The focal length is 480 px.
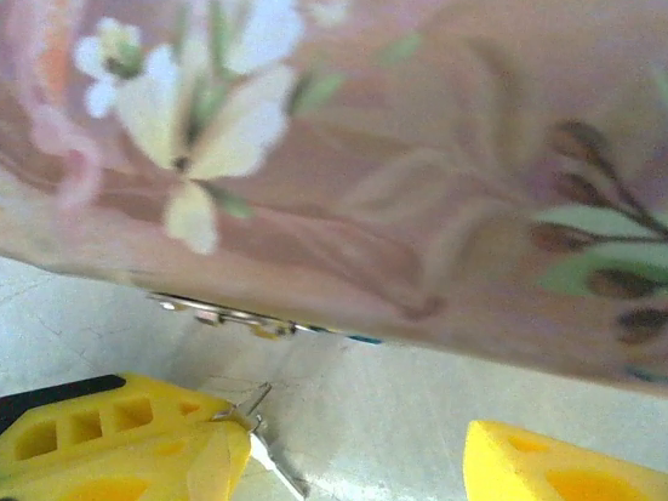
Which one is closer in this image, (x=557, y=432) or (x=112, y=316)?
(x=557, y=432)

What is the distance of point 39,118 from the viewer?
7.0 centimetres

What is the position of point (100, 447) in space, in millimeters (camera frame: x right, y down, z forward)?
(-62, 52, 124)

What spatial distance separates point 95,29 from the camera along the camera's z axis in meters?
0.065

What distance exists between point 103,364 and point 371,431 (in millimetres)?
110

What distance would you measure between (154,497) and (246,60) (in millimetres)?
58

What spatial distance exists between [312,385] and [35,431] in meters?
0.077

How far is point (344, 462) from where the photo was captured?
142mm

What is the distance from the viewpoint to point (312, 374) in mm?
147

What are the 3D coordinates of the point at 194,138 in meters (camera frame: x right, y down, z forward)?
(-0.018, -0.014, 0.061)

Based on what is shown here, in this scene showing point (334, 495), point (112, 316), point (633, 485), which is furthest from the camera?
point (112, 316)

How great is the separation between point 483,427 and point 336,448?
0.235 feet

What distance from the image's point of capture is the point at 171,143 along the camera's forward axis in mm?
62

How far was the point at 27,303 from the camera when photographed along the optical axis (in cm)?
20.2

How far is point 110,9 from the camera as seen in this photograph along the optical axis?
2.51 inches

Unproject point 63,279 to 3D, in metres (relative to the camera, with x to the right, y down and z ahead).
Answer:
(-0.110, 0.012, 0.192)

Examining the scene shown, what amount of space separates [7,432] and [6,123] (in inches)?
3.74

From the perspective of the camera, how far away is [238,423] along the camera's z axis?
13.8 centimetres

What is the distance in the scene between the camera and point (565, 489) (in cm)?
6.9

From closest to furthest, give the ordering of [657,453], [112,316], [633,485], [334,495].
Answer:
1. [633,485]
2. [657,453]
3. [334,495]
4. [112,316]

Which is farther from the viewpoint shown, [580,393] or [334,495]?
[334,495]

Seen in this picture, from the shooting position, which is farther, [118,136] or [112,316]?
[112,316]

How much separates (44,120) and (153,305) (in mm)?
113
